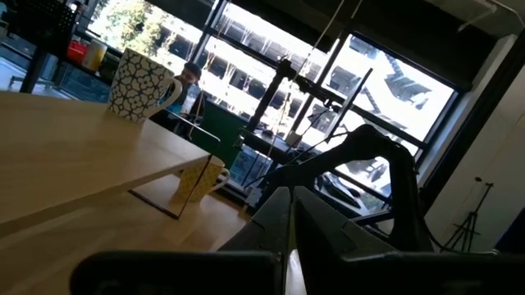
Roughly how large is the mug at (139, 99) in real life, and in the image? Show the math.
Real span ≈ 10.4 cm
Edges: (130, 119), (157, 63)
Apparent span = √((157 - 130)² + (119 - 63)²) = 62 px
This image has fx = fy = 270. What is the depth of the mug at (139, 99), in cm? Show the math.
Depth = focal length × real span / apparent span = 270 × 10.4 / 62 = 45.3 cm
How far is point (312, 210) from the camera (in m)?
0.083
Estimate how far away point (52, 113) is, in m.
0.307
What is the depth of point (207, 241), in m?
0.509
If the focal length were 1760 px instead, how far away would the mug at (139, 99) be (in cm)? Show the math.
Depth = focal length × real span / apparent span = 1760 × 10.4 / 62 = 295.2 cm
